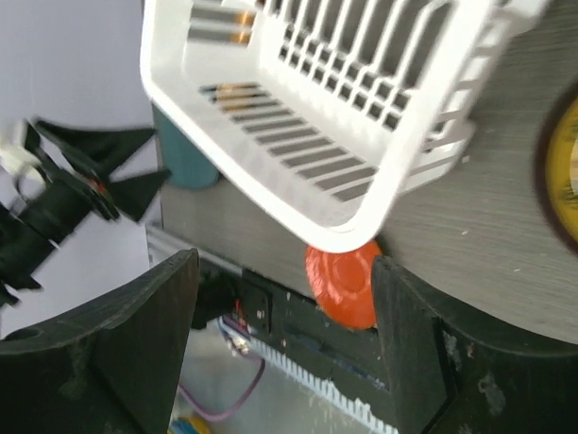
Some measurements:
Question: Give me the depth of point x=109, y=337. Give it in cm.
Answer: 7.7

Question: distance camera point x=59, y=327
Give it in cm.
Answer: 7.9

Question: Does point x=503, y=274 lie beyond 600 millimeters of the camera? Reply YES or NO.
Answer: NO

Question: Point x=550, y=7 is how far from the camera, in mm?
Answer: 270

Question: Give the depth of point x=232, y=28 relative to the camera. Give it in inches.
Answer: 16.4

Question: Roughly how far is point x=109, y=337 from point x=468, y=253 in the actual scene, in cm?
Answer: 33.0

